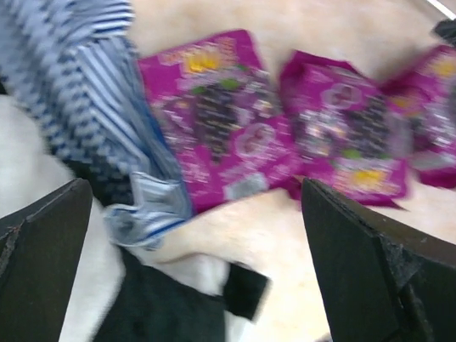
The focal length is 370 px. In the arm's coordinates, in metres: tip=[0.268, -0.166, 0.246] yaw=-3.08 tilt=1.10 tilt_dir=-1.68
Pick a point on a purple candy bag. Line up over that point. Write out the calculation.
Purple candy bag: at (212, 99)
Going straight down, the gripper lands at: (135, 198)
Gap right in the image ≈ 0.074 m
Gap up in the image ≈ 0.095 m
Image right, in the arm's axes = (cos(yaw), sin(yaw)) = (cos(-3.08), sin(-3.08)) = (-0.998, -0.062)
Image up, in the arm's axes = (-sin(yaw), cos(yaw)) = (0.062, -0.998)
Move = gap right · image right + gap up · image up = 0.074 · (-0.998, -0.062) + 0.095 · (0.062, -0.998) = (-0.068, -0.099) m
Target = tip + move = (0.268, -0.166) + (-0.068, -0.099) = (0.200, -0.265) m
Length of the move = √((-0.068)² + (-0.099)²) = 0.120 m
Lined up before the move (within 0.02 m)? 0.120 ≥ 0.02, so no
